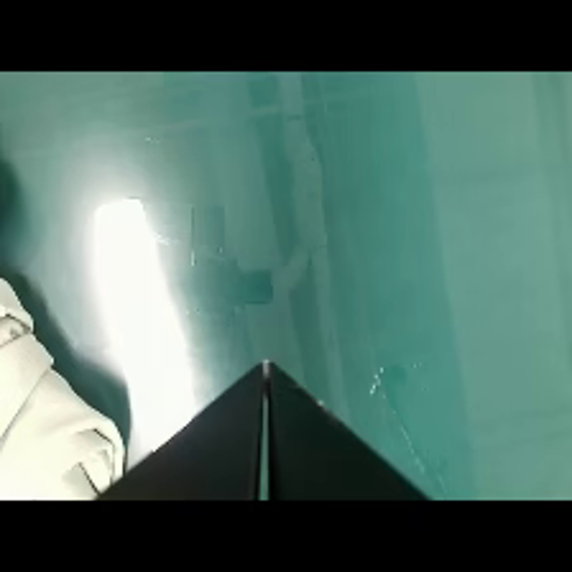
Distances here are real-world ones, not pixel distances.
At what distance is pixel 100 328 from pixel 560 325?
0.306m

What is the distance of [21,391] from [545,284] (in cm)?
33.8

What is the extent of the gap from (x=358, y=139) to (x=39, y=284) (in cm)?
22.4

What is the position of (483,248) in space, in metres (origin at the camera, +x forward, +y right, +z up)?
(0.409, 0.145, 0.031)

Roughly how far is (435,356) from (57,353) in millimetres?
247

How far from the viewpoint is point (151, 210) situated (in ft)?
1.279

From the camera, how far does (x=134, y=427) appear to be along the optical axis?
0.396m

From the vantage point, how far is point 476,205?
0.407 m

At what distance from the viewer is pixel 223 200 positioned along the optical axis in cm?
39.3

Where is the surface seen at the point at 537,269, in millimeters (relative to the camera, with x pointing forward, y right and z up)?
(412, 182, 18)

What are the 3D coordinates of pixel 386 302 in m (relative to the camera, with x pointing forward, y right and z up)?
(0.406, 0.079, -0.005)

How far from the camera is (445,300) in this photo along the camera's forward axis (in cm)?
40.9

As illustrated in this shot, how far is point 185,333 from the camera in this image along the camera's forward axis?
0.396m

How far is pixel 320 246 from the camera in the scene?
1.312ft

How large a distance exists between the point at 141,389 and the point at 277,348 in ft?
0.299

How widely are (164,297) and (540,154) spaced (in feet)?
0.871

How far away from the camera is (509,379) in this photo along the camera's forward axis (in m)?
0.415

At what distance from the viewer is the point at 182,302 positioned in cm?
39.4
